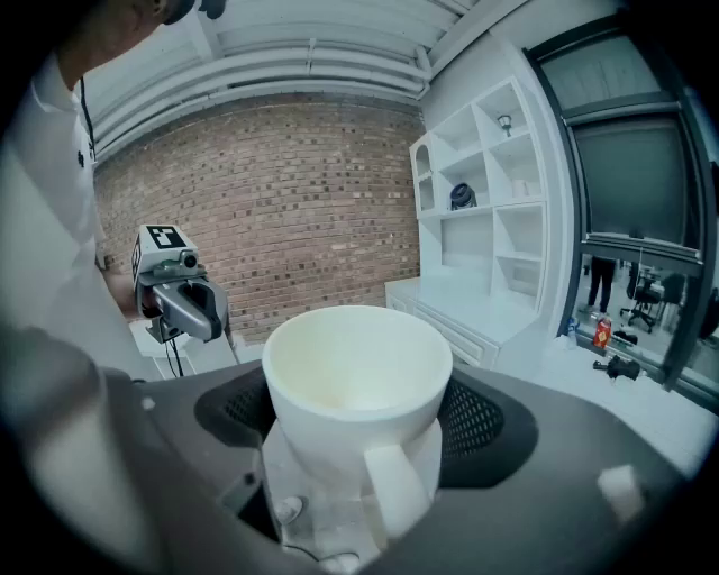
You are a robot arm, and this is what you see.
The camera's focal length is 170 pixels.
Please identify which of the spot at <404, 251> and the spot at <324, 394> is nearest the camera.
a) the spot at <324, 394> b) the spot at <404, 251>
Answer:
a) the spot at <324, 394>
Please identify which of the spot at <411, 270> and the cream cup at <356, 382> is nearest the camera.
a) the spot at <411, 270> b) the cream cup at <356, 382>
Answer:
b) the cream cup at <356, 382>
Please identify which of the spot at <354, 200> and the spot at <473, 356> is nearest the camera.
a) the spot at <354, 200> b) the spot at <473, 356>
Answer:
b) the spot at <473, 356>
